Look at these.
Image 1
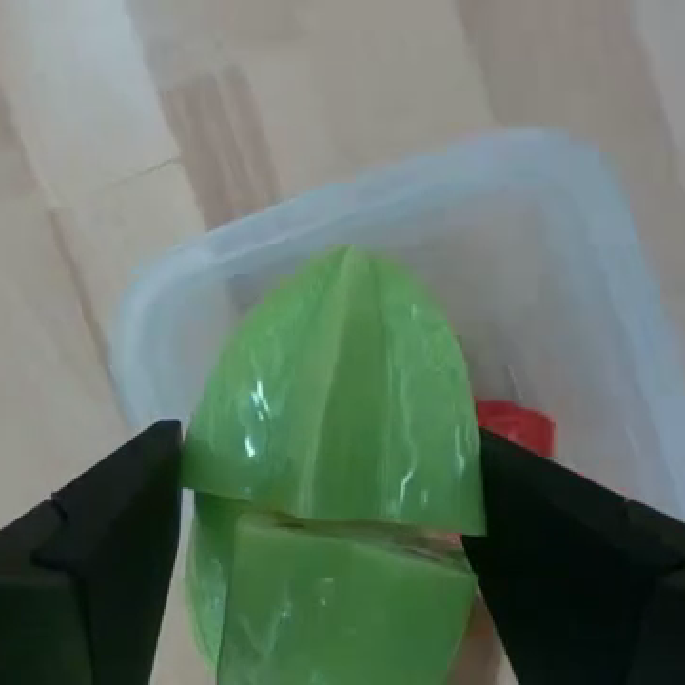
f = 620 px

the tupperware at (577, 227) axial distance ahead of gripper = 0.092 m
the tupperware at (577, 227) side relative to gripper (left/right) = right
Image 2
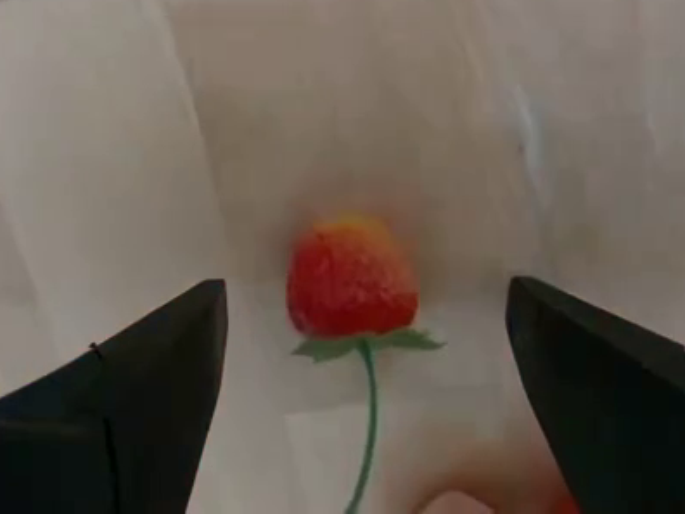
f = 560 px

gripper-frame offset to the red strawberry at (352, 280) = left by 0.003 m / up by 0.008 m / back by 0.007 m
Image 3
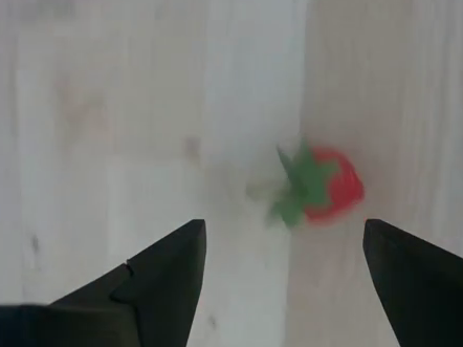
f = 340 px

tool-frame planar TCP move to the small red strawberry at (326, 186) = right by 0.018 m / up by 0.005 m
